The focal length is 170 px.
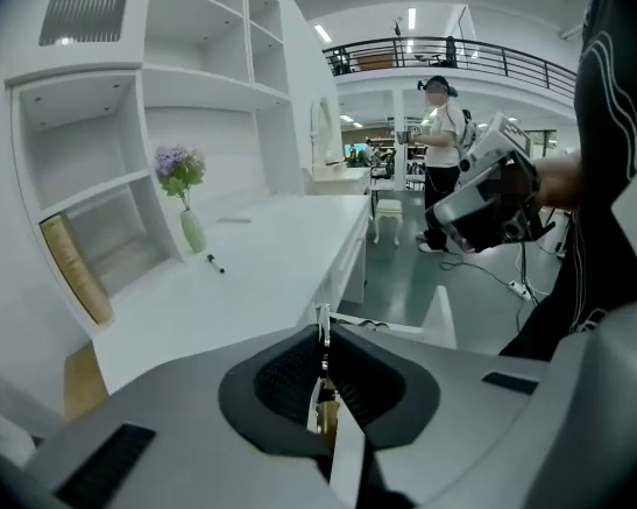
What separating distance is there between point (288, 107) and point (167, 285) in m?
0.95

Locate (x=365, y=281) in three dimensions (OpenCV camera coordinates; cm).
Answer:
(39.5, 23.1, 146.3)

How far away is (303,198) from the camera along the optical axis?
896 millimetres

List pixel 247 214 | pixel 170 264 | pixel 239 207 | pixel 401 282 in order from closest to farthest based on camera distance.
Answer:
pixel 170 264 < pixel 247 214 < pixel 239 207 < pixel 401 282

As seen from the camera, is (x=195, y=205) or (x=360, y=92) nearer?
(x=195, y=205)

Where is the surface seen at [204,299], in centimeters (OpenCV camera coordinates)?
(-21.7, 8.9, 30.0)

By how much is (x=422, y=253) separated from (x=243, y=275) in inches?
71.33

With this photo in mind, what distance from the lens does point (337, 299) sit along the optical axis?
0.46m

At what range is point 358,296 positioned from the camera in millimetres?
1254

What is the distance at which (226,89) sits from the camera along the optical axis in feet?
1.44

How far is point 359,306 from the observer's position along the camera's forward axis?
1.26 meters

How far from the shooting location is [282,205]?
32.36 inches

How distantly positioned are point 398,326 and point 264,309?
0.27 m

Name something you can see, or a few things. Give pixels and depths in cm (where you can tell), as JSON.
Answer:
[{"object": "person", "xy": [444, 165], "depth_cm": 115.7}, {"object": "thin blade", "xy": [323, 327]}]

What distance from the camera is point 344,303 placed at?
1305 millimetres

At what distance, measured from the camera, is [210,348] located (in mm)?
215

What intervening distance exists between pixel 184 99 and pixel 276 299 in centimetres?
76.5

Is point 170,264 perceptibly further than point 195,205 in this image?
No
